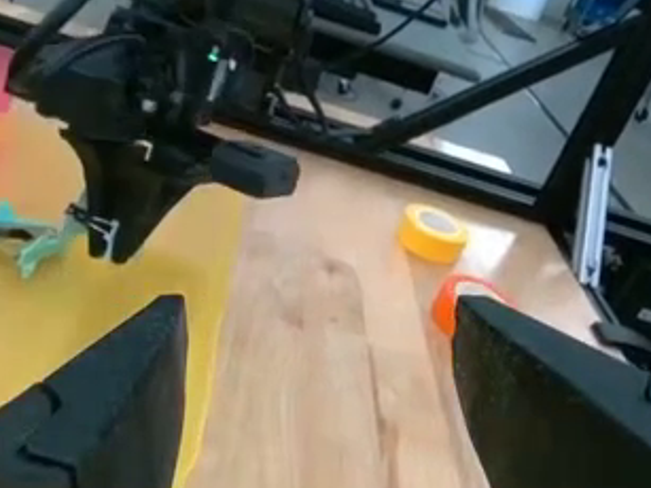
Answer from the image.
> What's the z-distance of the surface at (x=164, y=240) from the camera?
47.2 centimetres
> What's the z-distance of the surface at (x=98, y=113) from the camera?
33.1 centimetres
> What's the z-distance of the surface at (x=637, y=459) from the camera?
6.8 centimetres
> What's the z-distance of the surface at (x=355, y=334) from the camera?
48.8 centimetres
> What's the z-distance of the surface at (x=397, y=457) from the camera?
40.4 centimetres
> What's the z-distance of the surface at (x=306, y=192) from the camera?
64.5 centimetres
